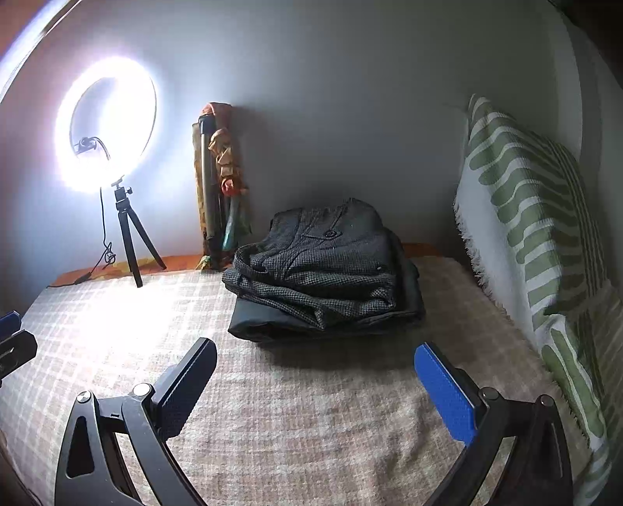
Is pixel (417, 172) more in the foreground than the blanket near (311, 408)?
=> no
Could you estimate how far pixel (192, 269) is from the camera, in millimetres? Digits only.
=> 447
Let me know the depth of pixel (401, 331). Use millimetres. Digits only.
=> 319
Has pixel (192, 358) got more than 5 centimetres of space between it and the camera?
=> yes
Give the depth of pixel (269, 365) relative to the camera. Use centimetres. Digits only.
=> 27.5
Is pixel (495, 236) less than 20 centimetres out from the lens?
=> no
